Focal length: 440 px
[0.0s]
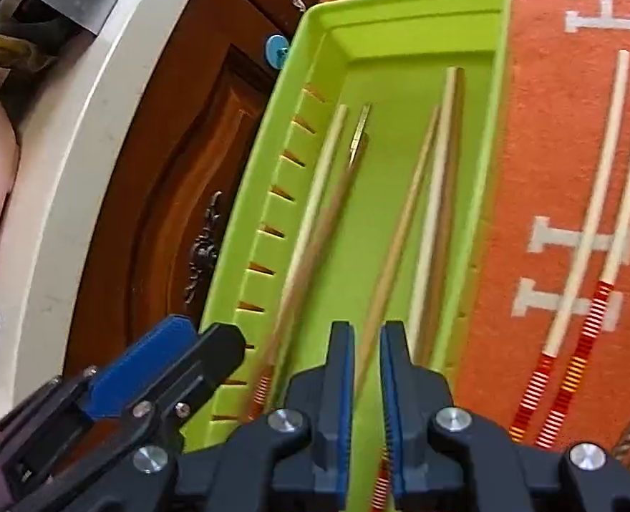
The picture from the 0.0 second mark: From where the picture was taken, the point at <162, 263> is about 35 centimetres away.
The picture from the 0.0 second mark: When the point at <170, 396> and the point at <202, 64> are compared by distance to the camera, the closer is the point at <170, 396>.
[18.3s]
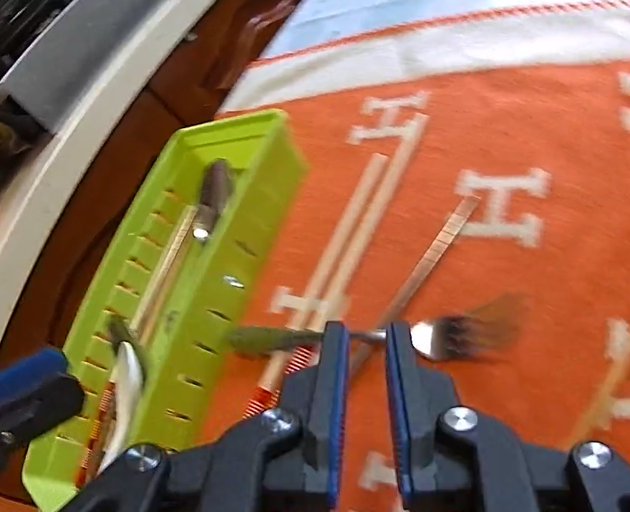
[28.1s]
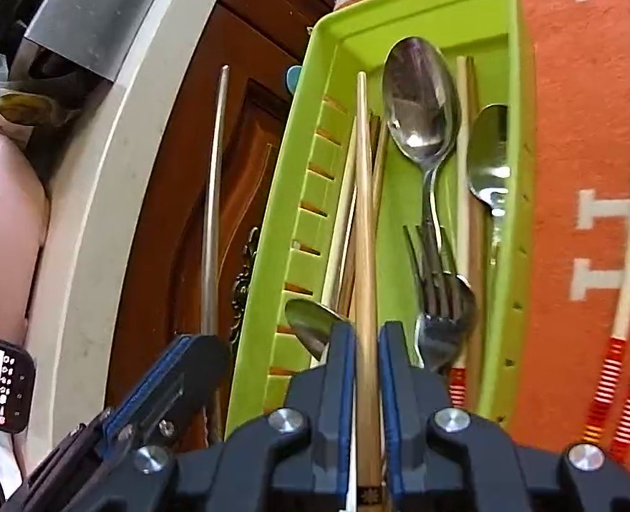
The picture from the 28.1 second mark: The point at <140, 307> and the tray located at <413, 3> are 26 centimetres apart.
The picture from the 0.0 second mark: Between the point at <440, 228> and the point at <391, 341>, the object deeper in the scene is the point at <440, 228>.
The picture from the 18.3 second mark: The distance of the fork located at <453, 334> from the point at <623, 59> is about 20 centimetres.
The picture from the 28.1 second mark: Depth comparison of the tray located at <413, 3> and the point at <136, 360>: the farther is the point at <136, 360>.
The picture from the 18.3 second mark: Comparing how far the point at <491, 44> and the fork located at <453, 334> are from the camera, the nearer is the fork located at <453, 334>.
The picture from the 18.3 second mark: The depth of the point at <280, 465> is 8 centimetres.
